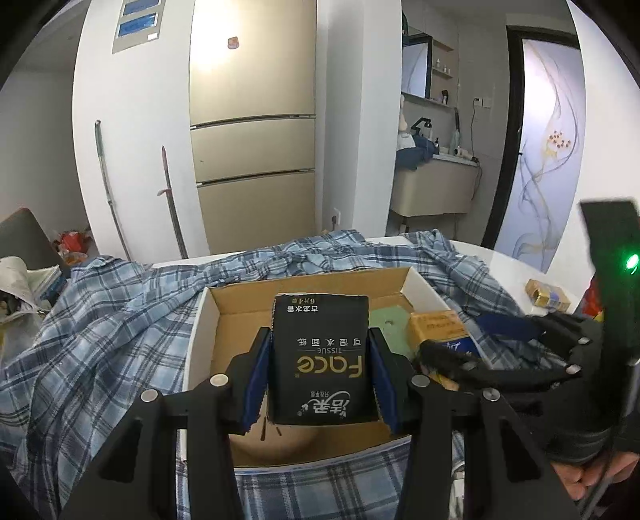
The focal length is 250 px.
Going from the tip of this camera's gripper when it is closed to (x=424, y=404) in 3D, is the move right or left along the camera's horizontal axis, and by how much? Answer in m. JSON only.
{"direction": "right", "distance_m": 0.032}

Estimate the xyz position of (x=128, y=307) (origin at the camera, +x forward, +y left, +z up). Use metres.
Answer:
(0.250, 0.254, -0.050)

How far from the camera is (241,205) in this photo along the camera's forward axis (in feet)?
3.313

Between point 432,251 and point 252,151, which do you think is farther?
point 252,151

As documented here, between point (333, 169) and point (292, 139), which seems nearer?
point (292, 139)

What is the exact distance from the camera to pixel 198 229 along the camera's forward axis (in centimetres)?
145.3

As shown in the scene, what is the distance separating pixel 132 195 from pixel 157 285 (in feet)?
4.495

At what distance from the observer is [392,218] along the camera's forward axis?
6.121ft

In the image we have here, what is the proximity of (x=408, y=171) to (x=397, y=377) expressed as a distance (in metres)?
1.442

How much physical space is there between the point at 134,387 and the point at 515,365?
397 millimetres

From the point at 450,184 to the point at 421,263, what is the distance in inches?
55.91

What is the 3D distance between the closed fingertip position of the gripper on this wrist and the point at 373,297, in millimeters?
178

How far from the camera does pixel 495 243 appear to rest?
1649 mm

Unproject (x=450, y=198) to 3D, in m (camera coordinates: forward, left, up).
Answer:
(1.484, -0.901, 0.494)

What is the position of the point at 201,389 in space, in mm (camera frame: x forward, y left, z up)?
(67, 39, -39)

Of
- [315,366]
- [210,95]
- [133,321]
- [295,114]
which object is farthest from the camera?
[295,114]

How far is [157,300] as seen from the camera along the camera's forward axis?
26.6 cm

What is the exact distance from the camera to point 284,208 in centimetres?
108.8

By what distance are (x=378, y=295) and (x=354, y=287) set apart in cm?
3.5

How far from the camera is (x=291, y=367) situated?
0.334 feet

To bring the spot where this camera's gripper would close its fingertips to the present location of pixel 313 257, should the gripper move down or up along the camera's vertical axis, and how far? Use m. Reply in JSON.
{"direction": "up", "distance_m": 0.052}

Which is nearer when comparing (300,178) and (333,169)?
(300,178)

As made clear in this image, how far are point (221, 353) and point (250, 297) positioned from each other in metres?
0.070

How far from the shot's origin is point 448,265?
297 millimetres

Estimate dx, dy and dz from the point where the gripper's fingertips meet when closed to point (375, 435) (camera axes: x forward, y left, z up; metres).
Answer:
(0.025, -0.043, -0.093)

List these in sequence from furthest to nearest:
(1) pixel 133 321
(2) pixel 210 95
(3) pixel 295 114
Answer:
(3) pixel 295 114 > (2) pixel 210 95 > (1) pixel 133 321

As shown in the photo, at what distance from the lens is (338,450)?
145 mm
